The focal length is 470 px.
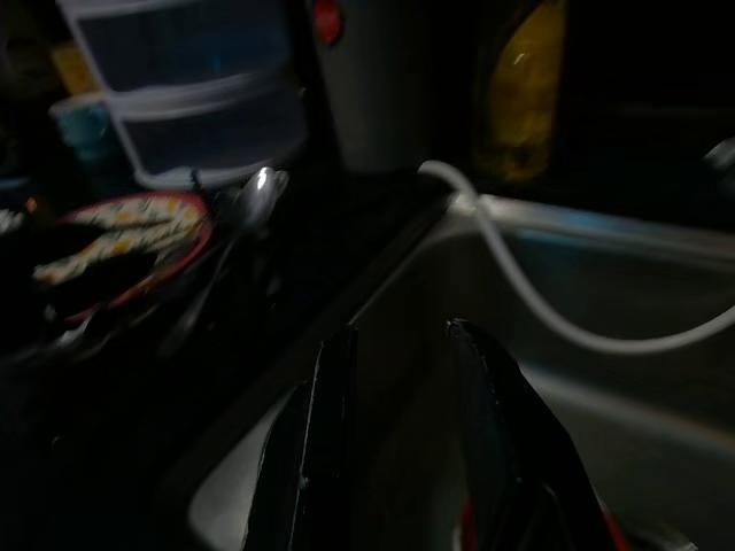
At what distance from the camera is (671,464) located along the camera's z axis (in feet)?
1.326

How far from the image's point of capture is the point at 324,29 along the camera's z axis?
16.31 inches

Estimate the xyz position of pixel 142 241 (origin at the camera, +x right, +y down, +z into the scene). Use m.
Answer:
(-0.208, -0.026, 0.425)

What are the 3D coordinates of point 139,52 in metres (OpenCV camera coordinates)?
(-0.242, -0.230, 0.486)

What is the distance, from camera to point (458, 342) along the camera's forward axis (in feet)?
0.333

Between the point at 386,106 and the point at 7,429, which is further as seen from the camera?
the point at 386,106

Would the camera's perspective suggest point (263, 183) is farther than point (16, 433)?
Yes

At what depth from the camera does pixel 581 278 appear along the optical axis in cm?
41.5

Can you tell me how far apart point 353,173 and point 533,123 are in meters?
0.184

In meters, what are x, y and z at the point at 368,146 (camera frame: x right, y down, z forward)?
(0.000, -0.125, 0.467)

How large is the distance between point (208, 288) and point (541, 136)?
1.052 ft

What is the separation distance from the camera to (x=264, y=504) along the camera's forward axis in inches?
2.45

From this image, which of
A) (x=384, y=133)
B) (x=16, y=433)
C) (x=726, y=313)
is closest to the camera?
(x=16, y=433)

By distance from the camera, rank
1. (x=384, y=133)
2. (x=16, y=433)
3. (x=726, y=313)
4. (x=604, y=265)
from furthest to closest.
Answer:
(x=384, y=133) → (x=604, y=265) → (x=726, y=313) → (x=16, y=433)

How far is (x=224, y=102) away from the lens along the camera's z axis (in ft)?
1.547

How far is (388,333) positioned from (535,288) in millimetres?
150

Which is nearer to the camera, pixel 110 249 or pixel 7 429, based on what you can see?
pixel 7 429

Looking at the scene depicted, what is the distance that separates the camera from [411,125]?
1.492 feet

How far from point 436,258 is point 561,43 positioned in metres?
0.206

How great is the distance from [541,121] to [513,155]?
0.131ft

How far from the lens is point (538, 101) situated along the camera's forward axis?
1.342 ft

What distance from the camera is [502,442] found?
0.070m

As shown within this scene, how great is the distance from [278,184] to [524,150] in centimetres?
23.1
